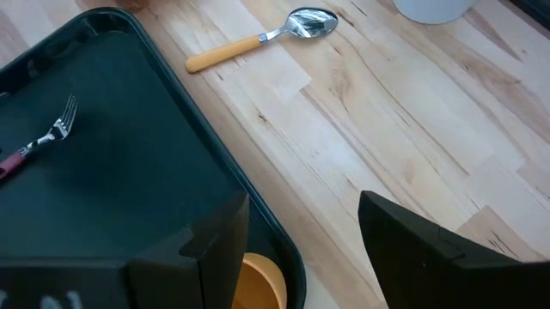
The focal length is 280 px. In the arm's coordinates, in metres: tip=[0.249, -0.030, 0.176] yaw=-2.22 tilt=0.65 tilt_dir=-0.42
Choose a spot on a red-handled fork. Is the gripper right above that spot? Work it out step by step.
Red-handled fork: at (58, 133)
Going straight down, the gripper lands at: (317, 222)
Gap right in the picture: about -0.312 m
Gap up in the picture: about 0.106 m
Picture right, in the arm's axes = (cos(yaw), sin(yaw)) = (cos(-2.22), sin(-2.22)) = (-0.605, -0.797)
Picture up, in the arm's axes = (-sin(yaw), cos(yaw)) = (0.797, -0.605)
Move = gap right * picture right + gap up * picture up = -0.312 * (-0.605, -0.797) + 0.106 * (0.797, -0.605) = (0.273, 0.185) m
Target = tip + move = (0.249, -0.030) + (0.273, 0.185) = (0.522, 0.155) m
Length of the move = sqrt(0.273^2 + 0.185^2) = 0.330 m
Lined up (within 0.02 m)? 0.330 >= 0.02, so no
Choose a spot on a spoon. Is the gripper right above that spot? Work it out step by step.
Spoon: at (312, 21)
Going straight down, the gripper lands at: (317, 222)
Gap right in the picture: about 0.004 m
Gap up in the picture: about 0.233 m
Picture right, in the arm's axes = (cos(yaw), sin(yaw)) = (cos(-2.22), sin(-2.22)) = (-0.605, -0.797)
Picture up, in the arm's axes = (-sin(yaw), cos(yaw)) = (0.797, -0.605)
Move = gap right * picture right + gap up * picture up = 0.004 * (-0.605, -0.797) + 0.233 * (0.797, -0.605) = (0.183, -0.144) m
Target = tip + move = (0.249, -0.030) + (0.183, -0.144) = (0.432, -0.174) m
Length of the move = sqrt(0.183^2 + (-0.144)^2) = 0.233 m
Lined up (within 0.02 m)? 0.233 >= 0.02, so no
